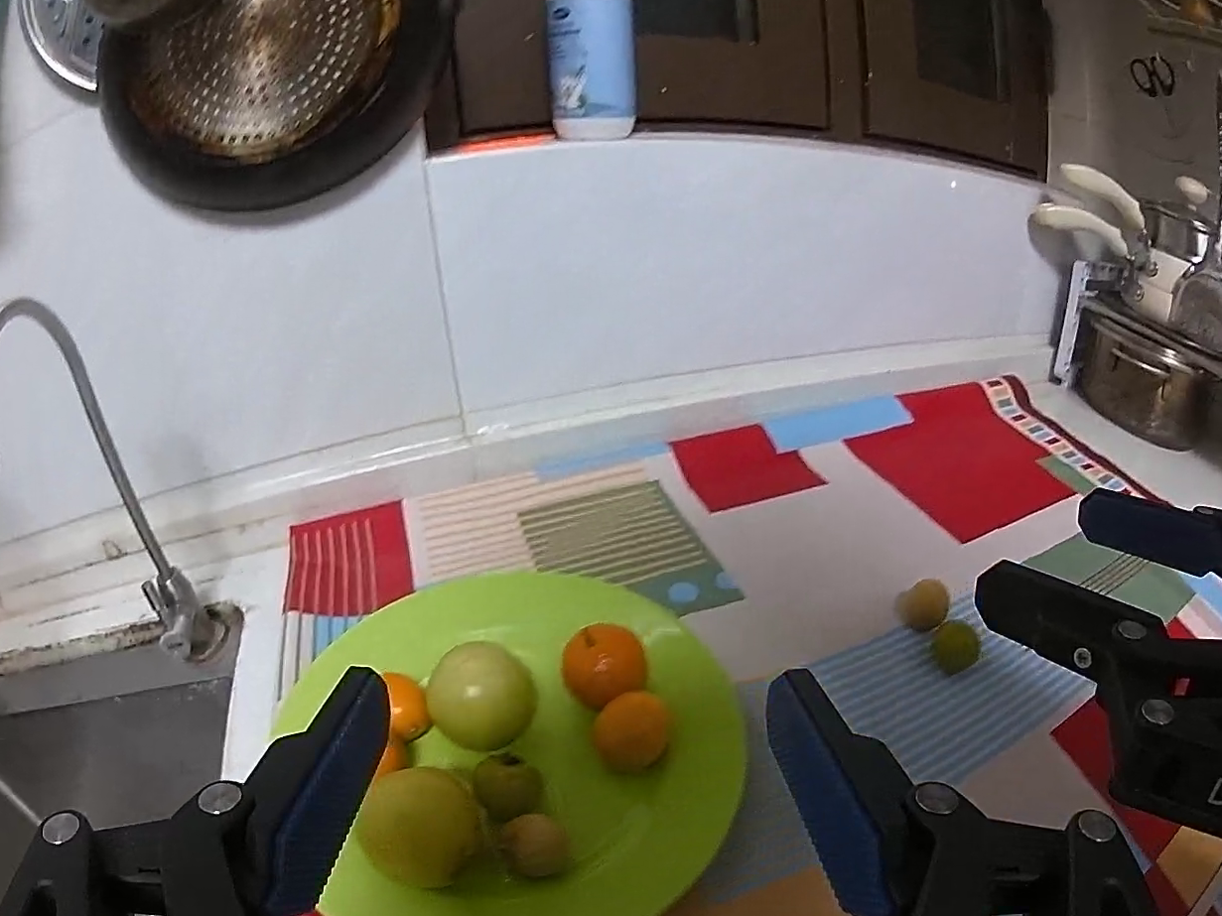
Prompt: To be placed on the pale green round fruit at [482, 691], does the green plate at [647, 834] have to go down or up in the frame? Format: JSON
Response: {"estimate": "up"}

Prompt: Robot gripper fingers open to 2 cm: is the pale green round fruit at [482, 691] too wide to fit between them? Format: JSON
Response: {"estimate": true}

